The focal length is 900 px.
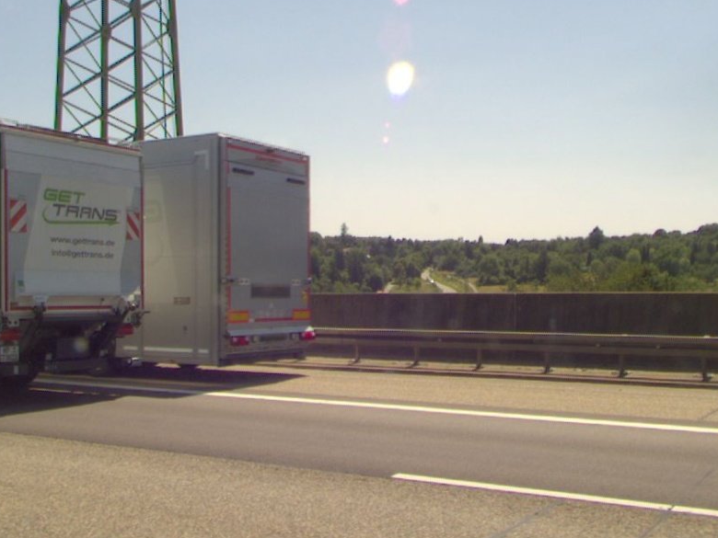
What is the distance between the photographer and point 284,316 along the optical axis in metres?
15.4

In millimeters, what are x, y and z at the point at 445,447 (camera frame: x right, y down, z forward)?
(843, 1668, 8743)

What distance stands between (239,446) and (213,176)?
29.1 feet

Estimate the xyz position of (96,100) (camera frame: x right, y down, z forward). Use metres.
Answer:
(-17.16, -10.58, 59.27)

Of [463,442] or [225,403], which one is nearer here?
[463,442]

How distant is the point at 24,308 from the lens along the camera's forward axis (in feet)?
38.8

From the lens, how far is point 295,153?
15.6 m

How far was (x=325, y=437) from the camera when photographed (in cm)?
946

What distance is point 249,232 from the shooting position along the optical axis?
48.2 ft

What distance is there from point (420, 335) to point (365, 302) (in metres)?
2.38

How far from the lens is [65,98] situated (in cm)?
5557

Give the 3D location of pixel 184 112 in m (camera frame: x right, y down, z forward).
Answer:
(-11.39, -9.78, 59.22)

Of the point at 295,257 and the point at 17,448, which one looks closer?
the point at 17,448

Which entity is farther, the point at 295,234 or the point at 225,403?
the point at 295,234

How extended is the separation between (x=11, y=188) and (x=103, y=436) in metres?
3.88

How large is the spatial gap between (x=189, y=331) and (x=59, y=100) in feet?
146

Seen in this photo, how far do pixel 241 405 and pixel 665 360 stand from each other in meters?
7.82

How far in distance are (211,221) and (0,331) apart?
3.84 meters

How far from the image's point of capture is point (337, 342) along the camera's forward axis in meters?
18.0

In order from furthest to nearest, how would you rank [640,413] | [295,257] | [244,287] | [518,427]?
[295,257] > [244,287] > [640,413] > [518,427]

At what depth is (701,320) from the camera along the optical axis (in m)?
15.5

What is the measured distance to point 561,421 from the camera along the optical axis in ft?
36.4

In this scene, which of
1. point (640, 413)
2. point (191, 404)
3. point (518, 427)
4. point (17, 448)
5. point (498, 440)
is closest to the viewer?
point (17, 448)
